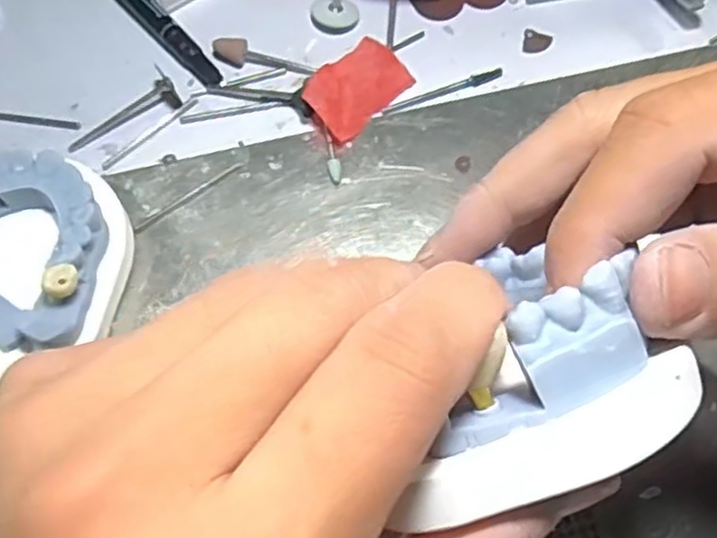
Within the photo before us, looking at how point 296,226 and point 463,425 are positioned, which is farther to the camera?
point 296,226

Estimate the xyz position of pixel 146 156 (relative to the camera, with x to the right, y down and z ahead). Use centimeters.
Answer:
(-7.9, -4.2, 26.6)

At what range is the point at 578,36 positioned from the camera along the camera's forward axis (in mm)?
286

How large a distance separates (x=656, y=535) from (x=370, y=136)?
0.168 m

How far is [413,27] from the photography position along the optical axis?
0.940 ft

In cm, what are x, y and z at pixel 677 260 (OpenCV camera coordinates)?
(5.9, -0.1, 12.8)

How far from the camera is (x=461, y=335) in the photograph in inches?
4.60

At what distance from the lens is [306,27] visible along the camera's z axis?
288 mm

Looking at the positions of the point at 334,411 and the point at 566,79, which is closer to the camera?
the point at 334,411

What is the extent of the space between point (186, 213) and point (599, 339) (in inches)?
6.72

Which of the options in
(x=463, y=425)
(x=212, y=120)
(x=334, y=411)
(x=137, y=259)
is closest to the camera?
(x=334, y=411)

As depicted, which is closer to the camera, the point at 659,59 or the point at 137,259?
the point at 137,259

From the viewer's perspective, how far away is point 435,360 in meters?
0.111

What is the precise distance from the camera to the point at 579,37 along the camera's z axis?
0.938 feet

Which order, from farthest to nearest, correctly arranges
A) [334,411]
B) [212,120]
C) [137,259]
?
[212,120] > [137,259] > [334,411]

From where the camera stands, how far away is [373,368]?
0.108m

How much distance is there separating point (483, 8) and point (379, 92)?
62 mm

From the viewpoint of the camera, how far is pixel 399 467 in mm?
105

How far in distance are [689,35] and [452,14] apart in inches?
3.79

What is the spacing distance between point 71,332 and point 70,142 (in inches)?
3.32

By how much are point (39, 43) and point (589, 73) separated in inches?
8.67

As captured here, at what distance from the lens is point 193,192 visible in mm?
260

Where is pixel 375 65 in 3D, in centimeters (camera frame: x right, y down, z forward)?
(0.7, -7.7, 27.0)
